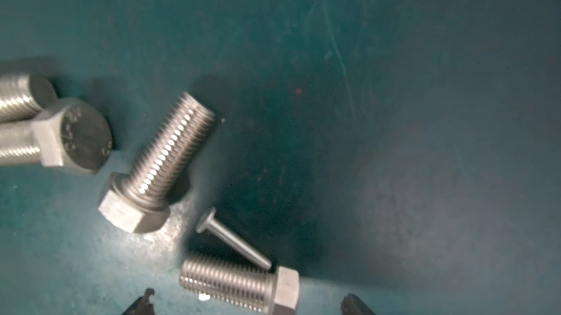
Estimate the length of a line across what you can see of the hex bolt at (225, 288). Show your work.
Real span: about 5.0 cm
Edges: (179, 278), (296, 305)
Span in pixels = sqrt((296 - 179)^2 + (305 - 278)^2) = 120 px
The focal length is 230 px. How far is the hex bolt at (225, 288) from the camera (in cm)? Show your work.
Distance from the camera = focal length * real span / span in pixels = 230 * 5.0 / 120 = 9.6 cm
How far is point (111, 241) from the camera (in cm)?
11.1
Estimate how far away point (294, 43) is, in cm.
8.8
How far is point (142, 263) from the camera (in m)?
0.114
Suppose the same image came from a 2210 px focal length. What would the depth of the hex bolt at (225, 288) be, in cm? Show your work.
Distance from the camera = focal length * real span / span in pixels = 2210 * 5.0 / 120 = 92.1 cm
